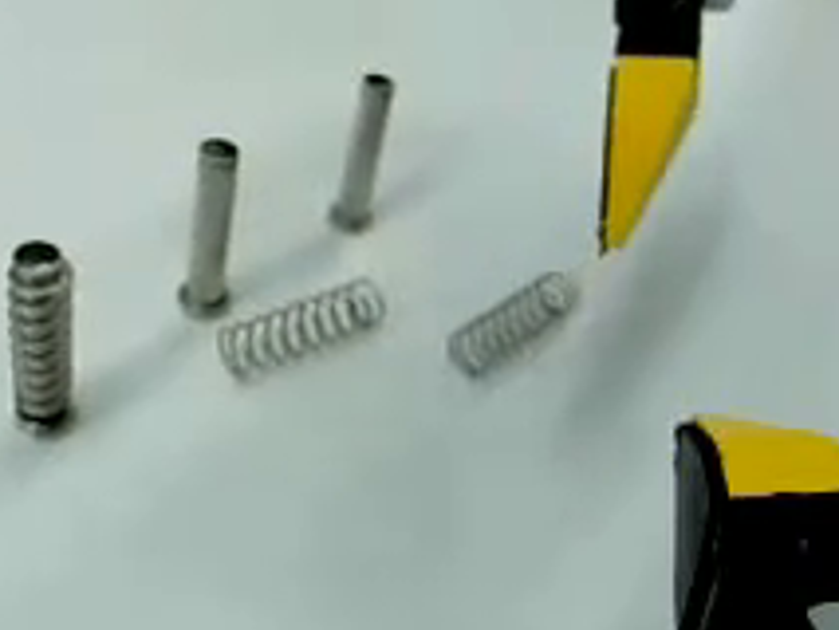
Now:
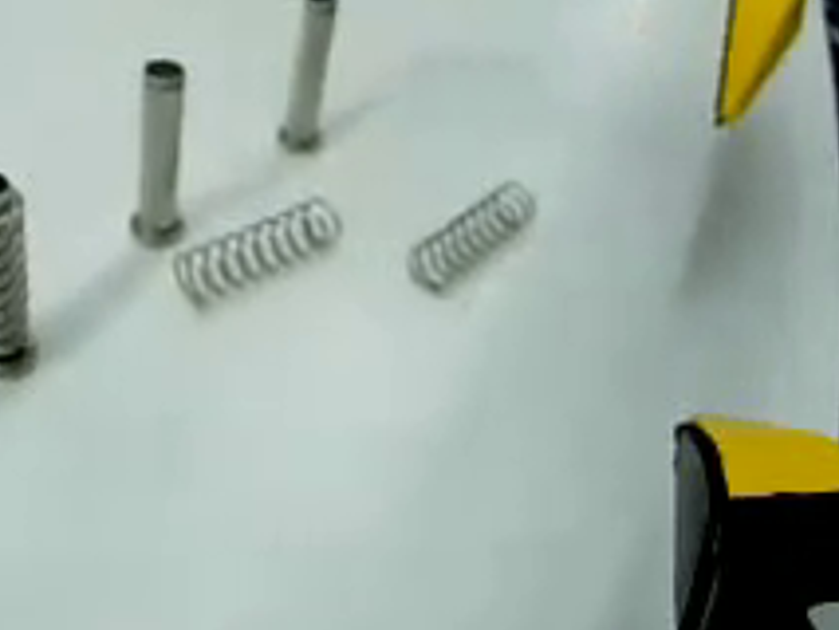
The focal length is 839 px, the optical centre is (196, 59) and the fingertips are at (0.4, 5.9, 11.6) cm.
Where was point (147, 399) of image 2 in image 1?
[186, 469]
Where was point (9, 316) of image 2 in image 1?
[53, 380]
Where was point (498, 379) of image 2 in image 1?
[535, 467]
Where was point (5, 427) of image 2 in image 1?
[45, 487]
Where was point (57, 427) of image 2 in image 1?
[96, 490]
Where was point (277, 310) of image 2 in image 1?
[318, 388]
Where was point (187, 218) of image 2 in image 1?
[234, 292]
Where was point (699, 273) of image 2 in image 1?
[741, 363]
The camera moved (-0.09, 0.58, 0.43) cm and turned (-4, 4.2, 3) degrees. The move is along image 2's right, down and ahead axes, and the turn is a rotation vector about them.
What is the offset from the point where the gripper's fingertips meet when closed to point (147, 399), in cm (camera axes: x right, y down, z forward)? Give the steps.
Same point in image 1: (186, 469)
Lens distortion: too large to triangulate
Depth ≈ 20.4 cm
Right of the camera ≈ -1.3 cm
Down from the camera ≈ 8.8 cm
Offset = (right, down, depth) - fingertips = (-1.3, 8.8, 20.4) - (0.4, 5.9, 11.6) = (-1.7, 2.9, 8.8) cm
Between the fingers? no
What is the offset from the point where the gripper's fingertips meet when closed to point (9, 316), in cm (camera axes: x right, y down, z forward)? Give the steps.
Same point in image 1: (53, 380)
Lens distortion: too large to triangulate
Depth ≈ 19.8 cm
Right of the camera ≈ -4.6 cm
Down from the camera ≈ 6.4 cm
Offset = (right, down, depth) - fingertips = (-4.6, 6.4, 19.8) - (0.4, 5.9, 11.6) = (-5.0, 0.5, 8.2) cm
Between the fingers? no
